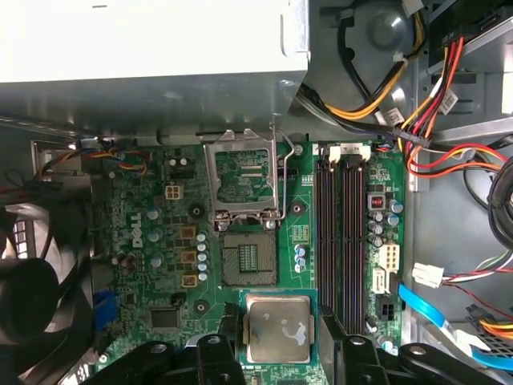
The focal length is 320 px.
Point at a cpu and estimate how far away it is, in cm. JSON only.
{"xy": [278, 332], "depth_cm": 15.1}
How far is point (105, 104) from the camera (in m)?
0.128
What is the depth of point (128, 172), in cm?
23.4
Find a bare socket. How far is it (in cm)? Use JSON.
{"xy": [249, 260], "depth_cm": 23.8}
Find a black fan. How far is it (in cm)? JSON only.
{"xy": [32, 281], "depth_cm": 14.3}
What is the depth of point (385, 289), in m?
0.233
